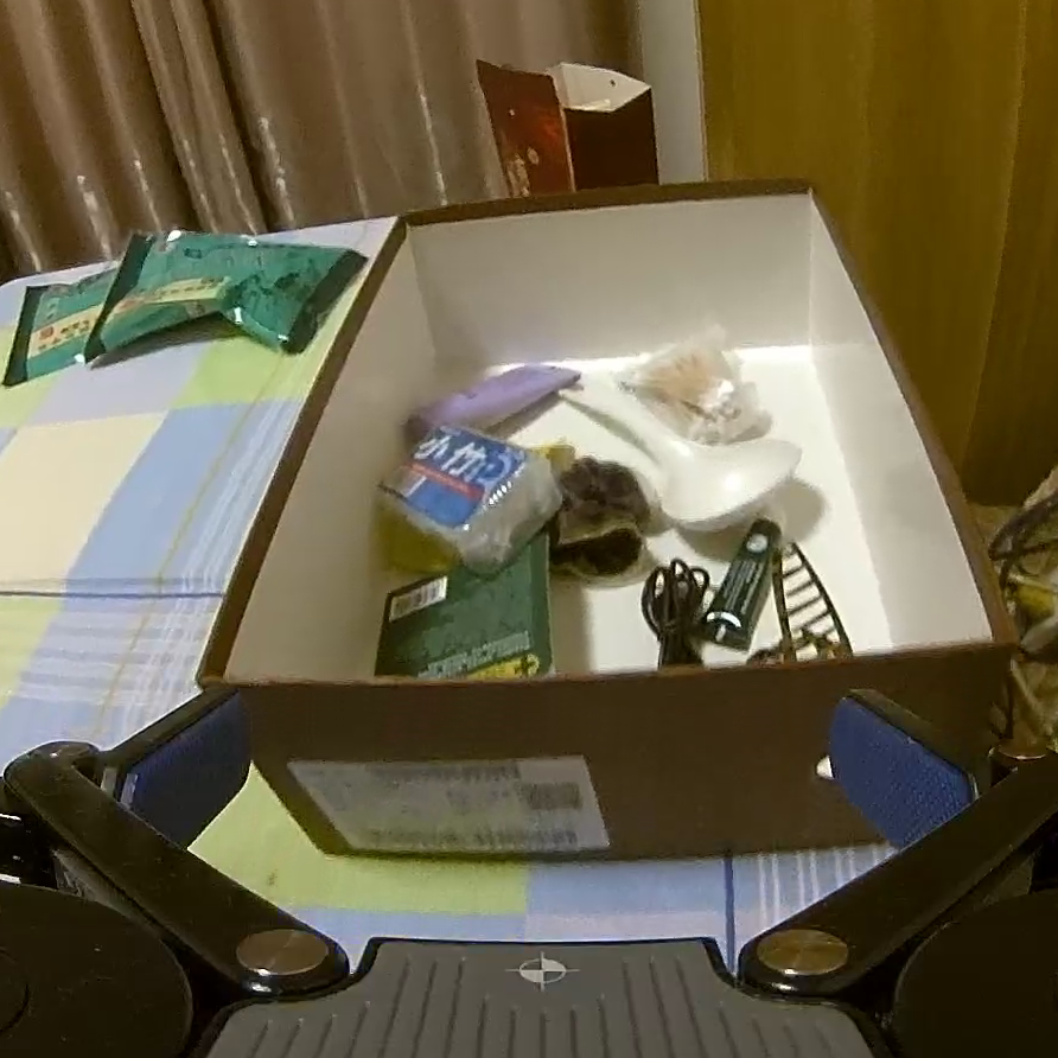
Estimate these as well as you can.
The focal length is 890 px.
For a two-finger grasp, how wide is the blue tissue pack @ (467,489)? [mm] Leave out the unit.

56

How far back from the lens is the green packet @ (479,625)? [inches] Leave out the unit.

14.7

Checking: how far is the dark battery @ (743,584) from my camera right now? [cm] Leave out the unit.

39.1

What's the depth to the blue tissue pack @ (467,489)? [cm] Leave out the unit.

39.3

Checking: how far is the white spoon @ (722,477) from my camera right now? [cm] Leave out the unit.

43.4

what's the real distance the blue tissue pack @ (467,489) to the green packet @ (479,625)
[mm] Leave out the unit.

62

